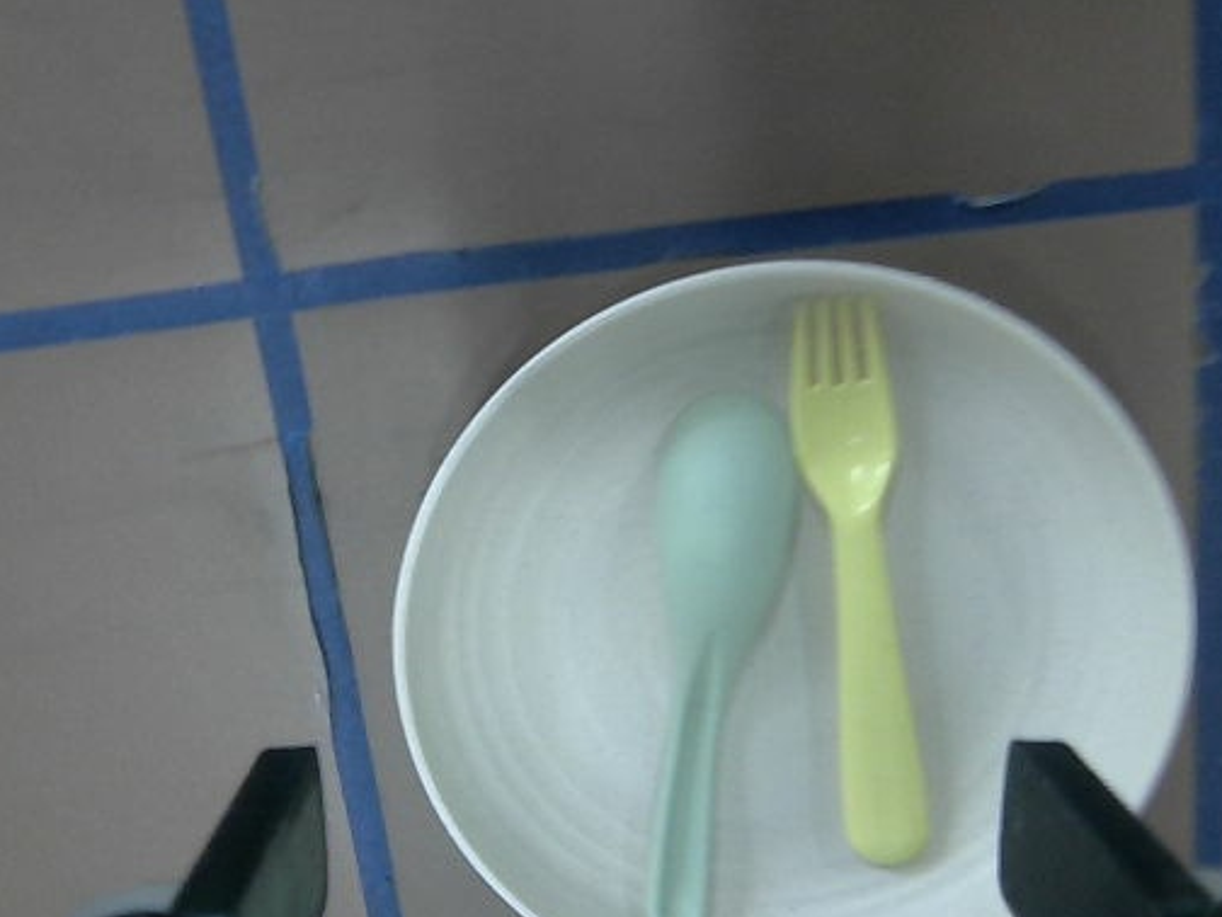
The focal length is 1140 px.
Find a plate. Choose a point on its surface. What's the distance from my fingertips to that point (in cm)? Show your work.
Where the fingertips would meet: at (661, 771), depth ≈ 15.9 cm
Plate: at (1036, 537), depth ≈ 30.5 cm
Forward = object depth − fingertip depth = 30.5 − 15.9 = 14.6 cm
Right of the fingertips ≈ 11.1 cm
Down from the fingertips ≈ -2.8 cm
Distance = √(forward² + right² + down²) = √(14.6² + 11.1² + (-2.8)²) = 18.6 cm
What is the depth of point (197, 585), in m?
0.304
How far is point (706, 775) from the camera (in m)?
0.316
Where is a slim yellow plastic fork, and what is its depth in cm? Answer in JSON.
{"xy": [842, 408], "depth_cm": 28.1}
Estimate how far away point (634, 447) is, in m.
0.298
